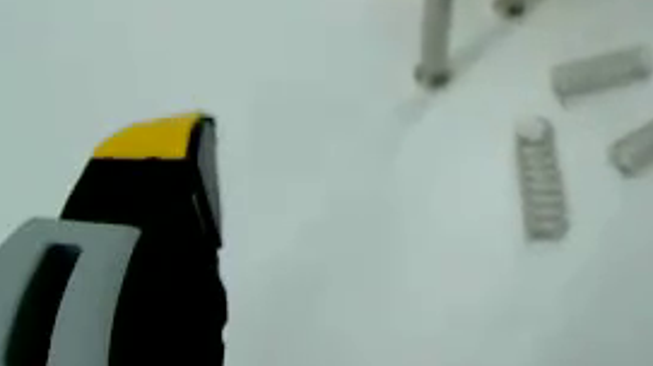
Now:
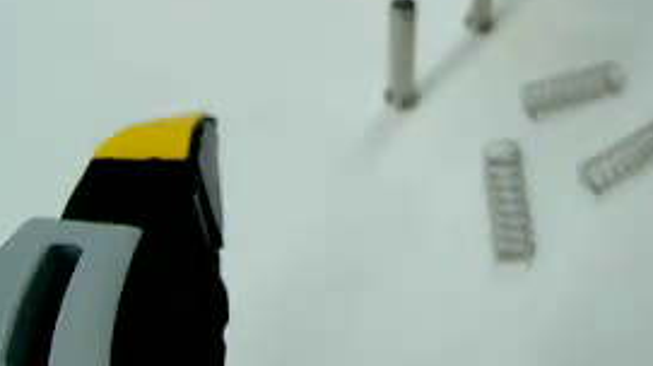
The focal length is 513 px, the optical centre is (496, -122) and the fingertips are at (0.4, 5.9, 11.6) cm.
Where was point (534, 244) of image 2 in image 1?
[566, 223]
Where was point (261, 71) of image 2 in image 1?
[284, 50]
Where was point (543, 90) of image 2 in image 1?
[573, 72]
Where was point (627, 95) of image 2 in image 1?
out of view
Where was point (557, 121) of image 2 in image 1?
[586, 104]
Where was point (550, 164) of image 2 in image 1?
[580, 145]
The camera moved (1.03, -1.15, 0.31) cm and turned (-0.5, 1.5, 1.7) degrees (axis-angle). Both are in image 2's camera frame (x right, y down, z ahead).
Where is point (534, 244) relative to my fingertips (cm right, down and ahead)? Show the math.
Same point in image 1: (566, 223)
Lens distortion: too large to triangulate
Depth by eye ~ 15.7 cm
Right of the camera ~ 1.4 cm
Down from the camera ~ 13.8 cm
Offset = (right, down, depth) - fingertips = (1.4, 13.8, 15.7) - (0.4, 5.9, 11.6) = (1.0, 7.9, 4.1) cm
Is that point where the fingertips would close? no
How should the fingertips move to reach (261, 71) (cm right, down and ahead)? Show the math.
Same point in image 1: (284, 50)
Lens distortion: too large to triangulate
Depth by eye ~ 21.9 cm
Right of the camera ~ -11.5 cm
Down from the camera ~ 9.4 cm
Offset = (right, down, depth) - fingertips = (-11.5, 9.4, 21.9) - (0.4, 5.9, 11.6) = (-11.9, 3.5, 10.3) cm
Is that point where the fingertips would close? no
